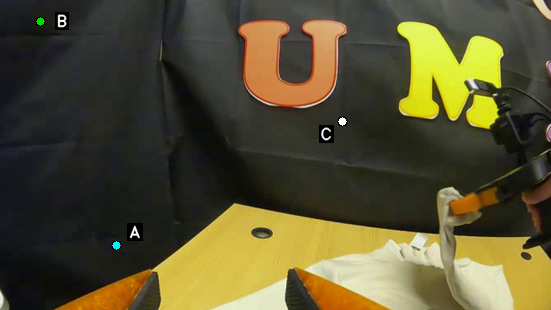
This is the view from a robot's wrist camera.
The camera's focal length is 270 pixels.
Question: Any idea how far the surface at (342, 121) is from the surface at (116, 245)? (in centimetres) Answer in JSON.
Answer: {"answer_cm": 80.2}

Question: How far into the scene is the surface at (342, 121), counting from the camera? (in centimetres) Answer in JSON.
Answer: {"answer_cm": 69.6}

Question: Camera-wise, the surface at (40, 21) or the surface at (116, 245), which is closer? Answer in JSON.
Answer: {"answer": "surface at (40, 21)"}

